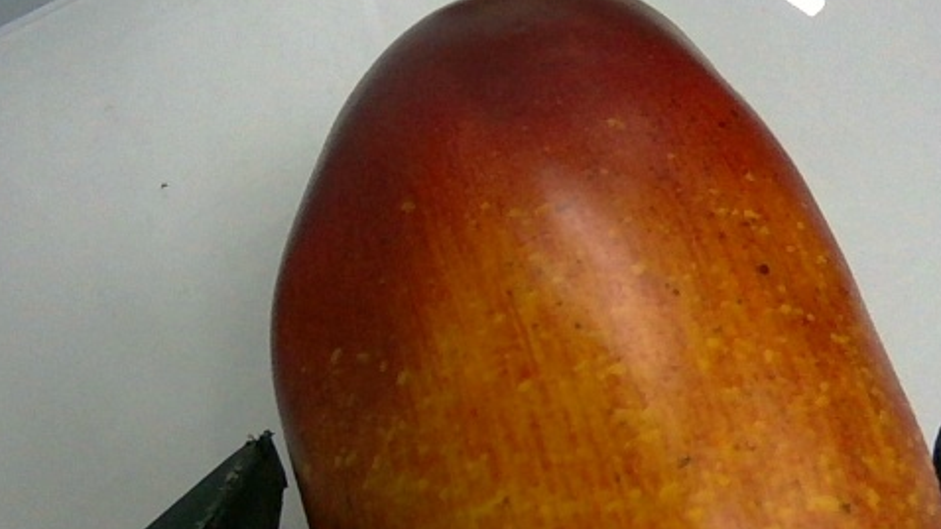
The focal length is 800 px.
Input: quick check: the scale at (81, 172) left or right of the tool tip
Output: left
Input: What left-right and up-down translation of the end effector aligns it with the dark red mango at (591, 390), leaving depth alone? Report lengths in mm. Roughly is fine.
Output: left: 4 mm, up: 31 mm
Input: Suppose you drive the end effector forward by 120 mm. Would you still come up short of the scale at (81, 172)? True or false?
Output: false
